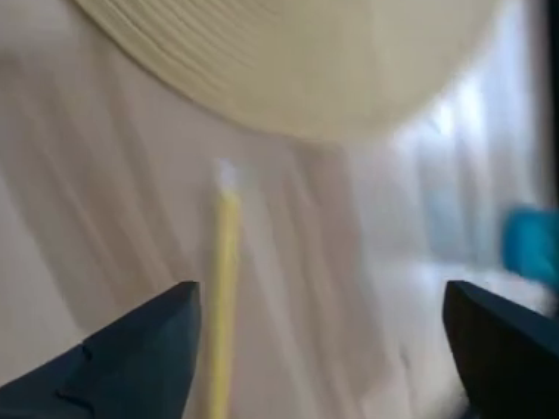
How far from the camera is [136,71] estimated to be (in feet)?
0.660

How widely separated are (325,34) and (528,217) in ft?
0.820

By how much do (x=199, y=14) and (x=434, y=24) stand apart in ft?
0.569

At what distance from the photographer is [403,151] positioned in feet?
1.031

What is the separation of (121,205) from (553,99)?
399 millimetres

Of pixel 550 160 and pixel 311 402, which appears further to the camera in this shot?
pixel 550 160

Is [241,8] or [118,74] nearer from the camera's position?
[118,74]

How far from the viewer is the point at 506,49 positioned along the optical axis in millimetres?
371

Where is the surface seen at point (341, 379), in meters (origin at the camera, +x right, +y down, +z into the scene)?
(0.040, 0.111, 0.308)

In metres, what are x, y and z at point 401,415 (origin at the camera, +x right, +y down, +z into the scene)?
(0.093, 0.156, 0.358)

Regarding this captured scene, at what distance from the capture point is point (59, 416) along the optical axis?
5.2cm

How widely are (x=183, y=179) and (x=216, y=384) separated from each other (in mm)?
108

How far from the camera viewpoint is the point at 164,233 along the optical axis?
0.219 metres

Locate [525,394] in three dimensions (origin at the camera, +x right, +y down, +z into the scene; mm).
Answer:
(40, 30, 75)

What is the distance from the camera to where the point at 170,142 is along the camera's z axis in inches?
8.48

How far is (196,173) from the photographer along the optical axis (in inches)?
8.85

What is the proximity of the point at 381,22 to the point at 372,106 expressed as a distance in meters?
0.049

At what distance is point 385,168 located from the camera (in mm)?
305

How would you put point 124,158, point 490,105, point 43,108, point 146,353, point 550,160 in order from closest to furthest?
point 146,353 → point 43,108 → point 124,158 → point 490,105 → point 550,160

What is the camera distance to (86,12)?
18.6cm

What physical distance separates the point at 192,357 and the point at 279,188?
163 millimetres

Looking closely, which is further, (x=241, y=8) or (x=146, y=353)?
(x=241, y=8)

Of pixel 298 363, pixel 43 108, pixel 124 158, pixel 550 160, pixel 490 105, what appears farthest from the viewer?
pixel 550 160
